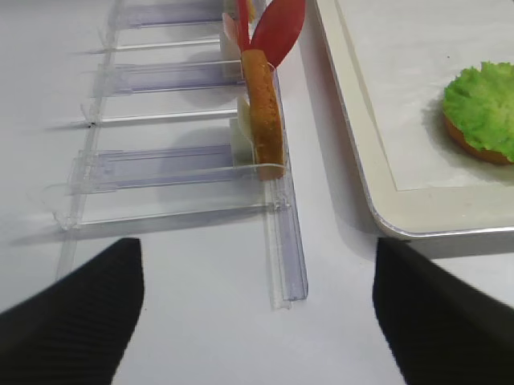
How far is the lettuce located at (479, 98) laterally from where the fingertips are (mm)? Tell me briefly.
=> Something like 197 mm to the right.
Would a 500 mm advance of the TCP along its approach vector fall short of the lettuce located at (479, 98)? Reply YES or NO.
=> NO
